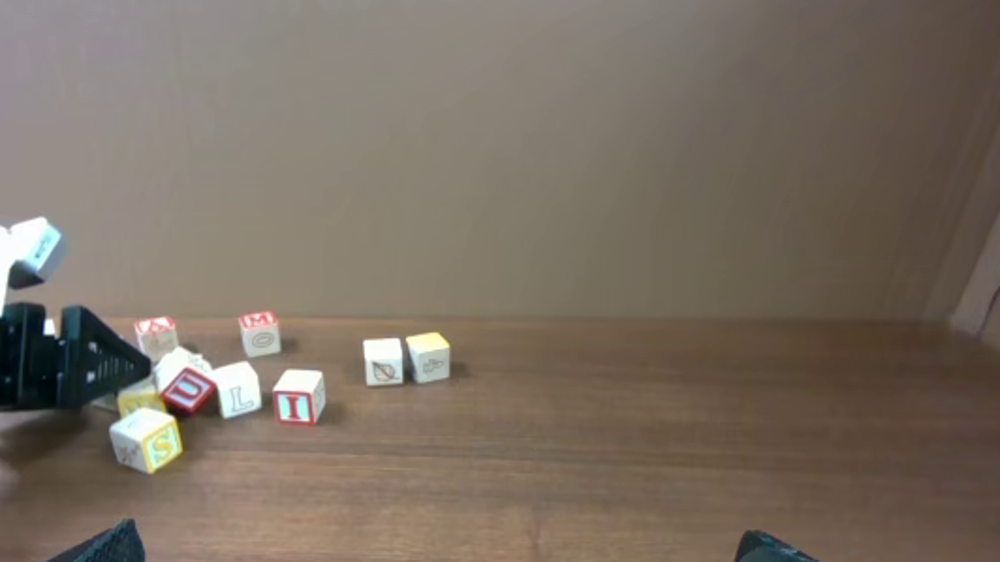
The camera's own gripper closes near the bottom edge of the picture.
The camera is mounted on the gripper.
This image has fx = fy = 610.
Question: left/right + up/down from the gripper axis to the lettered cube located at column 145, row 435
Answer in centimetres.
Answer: left by 19, then down by 15

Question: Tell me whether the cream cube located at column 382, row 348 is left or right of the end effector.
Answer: left

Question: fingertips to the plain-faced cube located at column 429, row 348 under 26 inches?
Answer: Yes

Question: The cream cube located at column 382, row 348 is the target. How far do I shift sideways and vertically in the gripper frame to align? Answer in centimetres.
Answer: left by 5, then down by 15

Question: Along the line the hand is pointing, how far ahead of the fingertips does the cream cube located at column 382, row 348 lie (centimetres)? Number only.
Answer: 38

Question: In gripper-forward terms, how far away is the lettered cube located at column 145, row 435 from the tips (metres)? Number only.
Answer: 0.26

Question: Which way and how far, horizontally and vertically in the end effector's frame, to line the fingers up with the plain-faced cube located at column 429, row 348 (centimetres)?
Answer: left by 1, then down by 15

